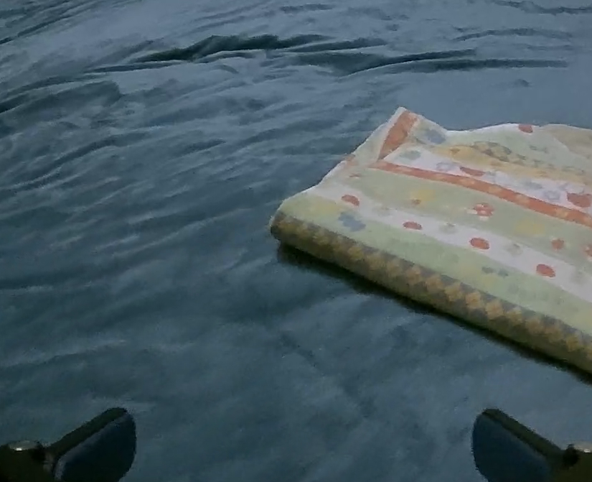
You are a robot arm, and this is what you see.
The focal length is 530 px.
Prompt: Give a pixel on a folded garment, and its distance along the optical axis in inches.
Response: (555,255), 9.4 inches

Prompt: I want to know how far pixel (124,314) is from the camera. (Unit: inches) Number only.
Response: 10.6

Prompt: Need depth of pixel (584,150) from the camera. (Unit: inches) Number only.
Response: 12.7

